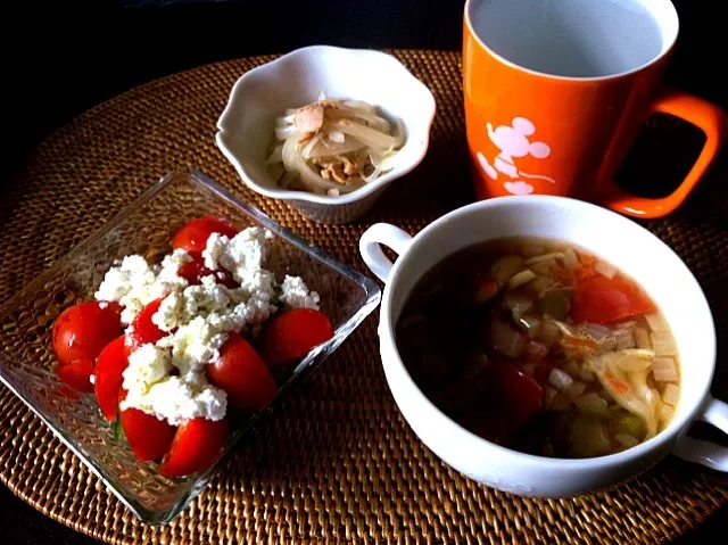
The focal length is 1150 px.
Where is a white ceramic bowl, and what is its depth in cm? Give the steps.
Position in the image: (307, 89)
Edge pixels: (216, 137), (432, 100)
Size in the image = sqrt((432 - 216)^2 + (137 - 100)^2) = 219 px
Physical size ≈ 10.1 cm
Distance from the camera = focal length * physical size / size in the image = 1150 * 10.1 / 219 = 53.0 cm
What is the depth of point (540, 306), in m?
0.436
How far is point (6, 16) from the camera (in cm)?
69.5
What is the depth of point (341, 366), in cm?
46.4
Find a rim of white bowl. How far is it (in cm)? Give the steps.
Position in the image: (518, 454)
Edge pixels: (393, 267), (693, 418)
Size in the image = sqrt((693 - 393)^2 + (418 - 267)^2) = 336 px
Physical size ≈ 10.8 cm
Distance from the camera = focal length * physical size / size in the image = 1150 * 10.8 / 336 = 37.0 cm
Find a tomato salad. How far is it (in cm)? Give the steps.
Position in the image: (189, 341)
Edge pixels: (98, 403), (298, 278)
Size in the image = sqrt((298 - 98)^2 + (403 - 278)^2) = 236 px
Physical size ≈ 9.0 cm
Distance from the camera = focal length * physical size / size in the image = 1150 * 9.0 / 236 = 43.9 cm
